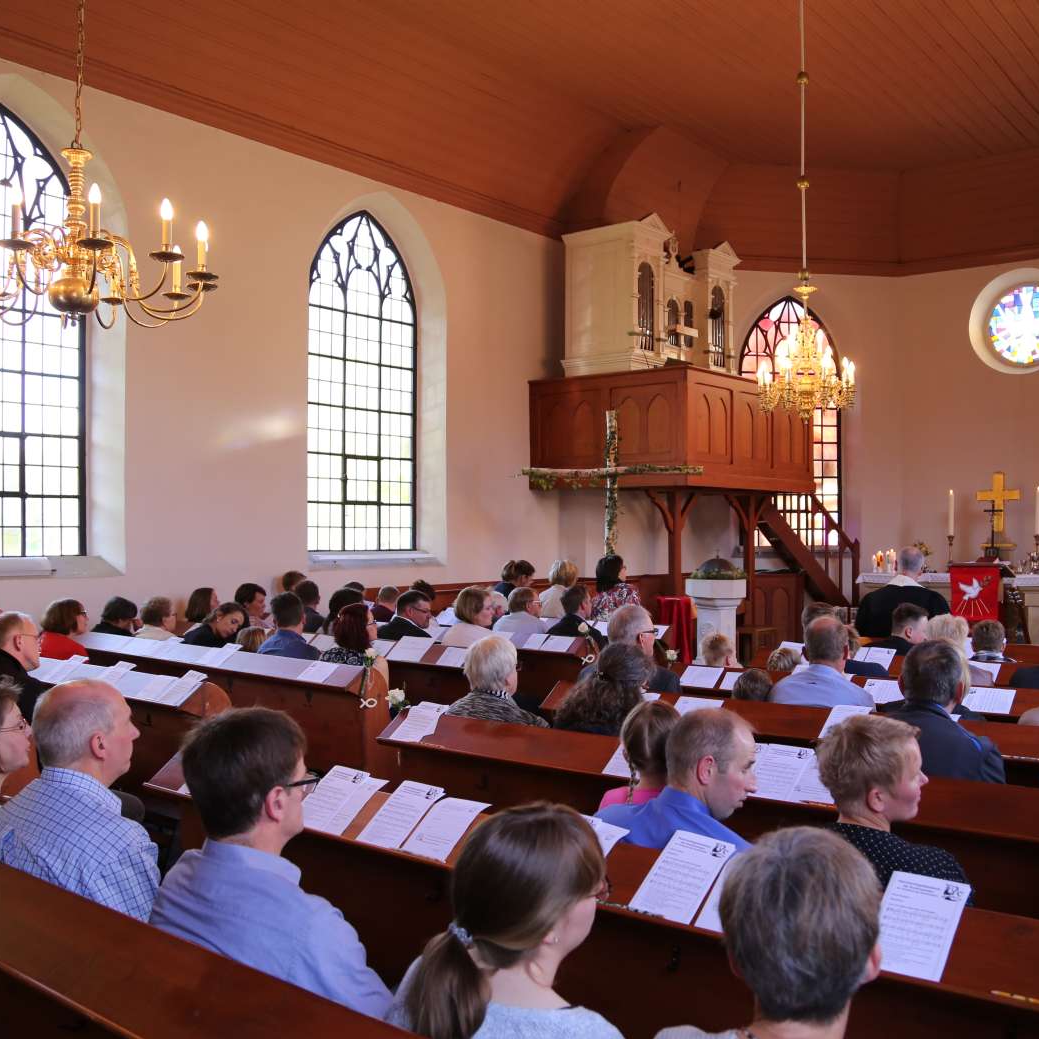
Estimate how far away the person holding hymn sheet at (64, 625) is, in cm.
677.0
